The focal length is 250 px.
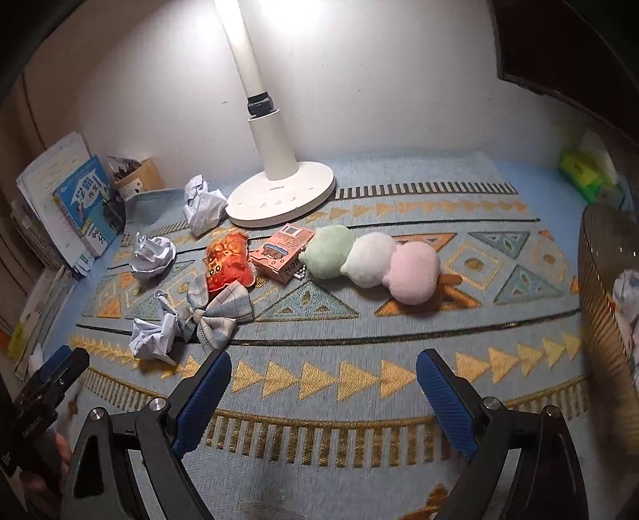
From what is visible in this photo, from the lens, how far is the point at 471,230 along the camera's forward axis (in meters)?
0.216

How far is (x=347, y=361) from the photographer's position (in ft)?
0.527

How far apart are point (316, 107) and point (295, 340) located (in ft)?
1.110

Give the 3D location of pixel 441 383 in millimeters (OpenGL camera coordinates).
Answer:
(47, -40, -83)

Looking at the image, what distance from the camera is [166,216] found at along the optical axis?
1.309 ft

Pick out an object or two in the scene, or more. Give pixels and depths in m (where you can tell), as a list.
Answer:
- three-ball plush (372, 262): 0.180 m
- plaid bow (220, 312): 0.192 m
- orange snack bag (228, 262): 0.221 m
- mesh basket (607, 288)
- pink box (282, 252): 0.217 m
- green tissue pack (579, 174)

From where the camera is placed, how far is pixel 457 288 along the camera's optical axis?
0.178 m

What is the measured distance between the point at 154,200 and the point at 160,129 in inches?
5.66

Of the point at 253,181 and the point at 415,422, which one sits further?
the point at 253,181

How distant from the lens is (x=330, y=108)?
0.307 m

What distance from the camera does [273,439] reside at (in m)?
0.133

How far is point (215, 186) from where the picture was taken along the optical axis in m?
0.414

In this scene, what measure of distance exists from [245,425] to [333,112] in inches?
15.92

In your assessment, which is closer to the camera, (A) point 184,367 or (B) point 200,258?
(A) point 184,367

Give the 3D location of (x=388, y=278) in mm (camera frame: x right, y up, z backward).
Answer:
(49, 3, -175)

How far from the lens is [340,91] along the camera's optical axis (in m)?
0.284

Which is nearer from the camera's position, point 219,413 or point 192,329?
point 219,413

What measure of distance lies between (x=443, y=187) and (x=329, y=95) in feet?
0.709
